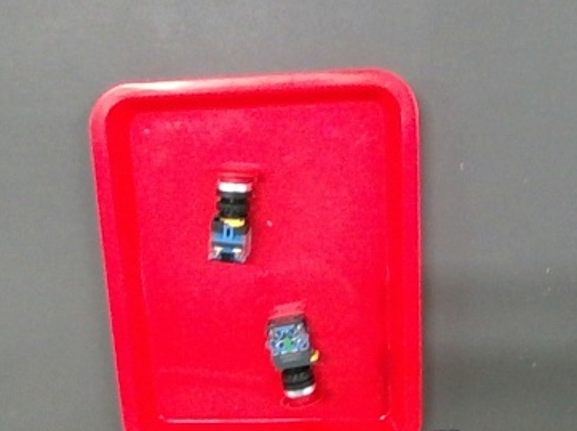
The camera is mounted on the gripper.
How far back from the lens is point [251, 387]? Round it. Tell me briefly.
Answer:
Looks like 0.57m.
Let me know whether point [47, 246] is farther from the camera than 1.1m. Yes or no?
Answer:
no
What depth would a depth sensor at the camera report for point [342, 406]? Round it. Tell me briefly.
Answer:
0.56m, roughly.
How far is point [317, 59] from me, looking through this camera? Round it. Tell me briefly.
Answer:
Point [317, 59] sits about 0.52m away.
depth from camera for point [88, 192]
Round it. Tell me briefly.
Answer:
Estimated at 0.55m.
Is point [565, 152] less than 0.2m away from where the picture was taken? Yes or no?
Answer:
no
